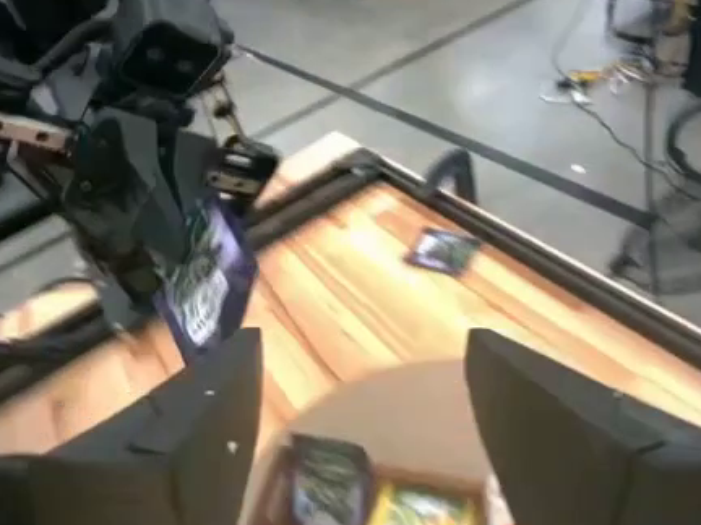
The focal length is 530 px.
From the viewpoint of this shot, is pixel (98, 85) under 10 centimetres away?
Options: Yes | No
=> No
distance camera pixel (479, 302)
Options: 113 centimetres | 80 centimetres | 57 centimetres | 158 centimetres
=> 57 centimetres
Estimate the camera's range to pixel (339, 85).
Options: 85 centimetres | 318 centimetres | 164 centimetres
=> 318 centimetres
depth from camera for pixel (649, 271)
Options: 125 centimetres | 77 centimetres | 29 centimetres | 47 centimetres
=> 125 centimetres
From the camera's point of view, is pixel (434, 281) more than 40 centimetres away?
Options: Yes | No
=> Yes
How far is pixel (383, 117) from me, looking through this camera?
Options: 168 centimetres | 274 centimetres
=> 274 centimetres
